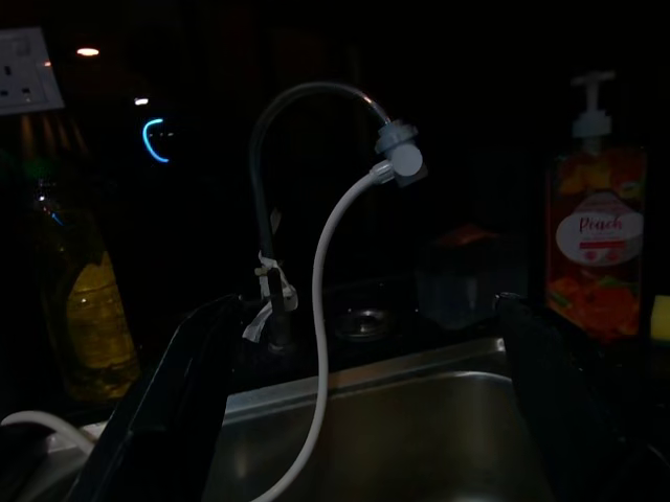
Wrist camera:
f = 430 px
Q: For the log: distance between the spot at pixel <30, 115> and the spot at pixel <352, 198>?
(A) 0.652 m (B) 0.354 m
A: (B) 0.354 m
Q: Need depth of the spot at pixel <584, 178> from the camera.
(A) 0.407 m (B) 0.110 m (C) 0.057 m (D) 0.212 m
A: (A) 0.407 m
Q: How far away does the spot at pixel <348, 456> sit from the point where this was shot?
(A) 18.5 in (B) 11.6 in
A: (A) 18.5 in
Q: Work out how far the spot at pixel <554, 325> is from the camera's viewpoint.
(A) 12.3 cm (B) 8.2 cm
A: (B) 8.2 cm
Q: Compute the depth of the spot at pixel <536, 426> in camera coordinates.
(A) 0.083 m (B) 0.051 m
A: (A) 0.083 m
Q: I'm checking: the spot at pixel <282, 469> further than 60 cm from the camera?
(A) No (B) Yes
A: (A) No
